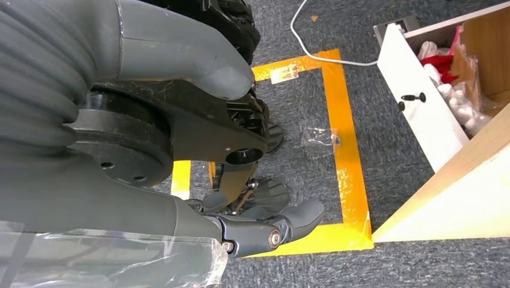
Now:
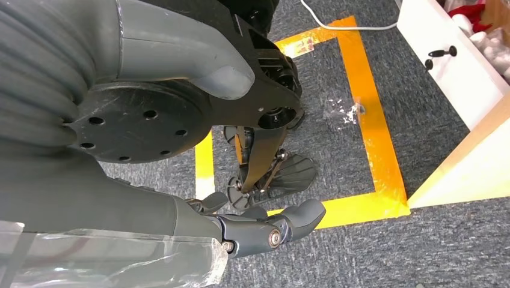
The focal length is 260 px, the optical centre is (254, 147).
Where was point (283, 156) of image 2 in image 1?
[253, 185]
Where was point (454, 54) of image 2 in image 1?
[423, 100]
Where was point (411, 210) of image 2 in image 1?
[375, 244]
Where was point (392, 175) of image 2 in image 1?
[360, 208]
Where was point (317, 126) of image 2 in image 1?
[294, 152]
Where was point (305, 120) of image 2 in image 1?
[283, 145]
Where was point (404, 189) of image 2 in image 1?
[370, 223]
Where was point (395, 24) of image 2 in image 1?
[375, 62]
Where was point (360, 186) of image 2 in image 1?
[329, 216]
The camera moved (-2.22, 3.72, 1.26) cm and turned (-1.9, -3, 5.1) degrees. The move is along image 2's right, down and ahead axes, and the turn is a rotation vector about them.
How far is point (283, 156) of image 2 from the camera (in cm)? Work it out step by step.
In image 1: (253, 185)
Lens distortion: small
Corrected for the turn = (253, 185) rotated by (1.9, 3, -5.1) degrees = (270, 176)
Parallax in y = 176 - 156 = 20 px
Pixels from centre = 176 - 147 = 29 px
Depth = (focal length * move down - pixels from centre * move ahead) / parallax = (260 * 3.72 - 29 * 1.26) / 20 = (967.2 - 36.54) / 20 = 930.66 / 20 = 46.5 cm
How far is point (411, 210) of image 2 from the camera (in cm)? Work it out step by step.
In image 1: (375, 244)
Lens distortion: small
Corrected for the turn = (375, 244) rotated by (1.9, 3, -5.1) degrees = (398, 225)
Parallax in y = 225 - 210 = 15 px
Pixels from centre = 225 - 147 = 78 px
Depth = (focal length * move down - pixels from centre * move ahead) / parallax = (260 * 3.72 - 78 * 1.26) / 15 = (967.2 - 98.28) / 15 = 868.92 / 15 = 57.9 cm
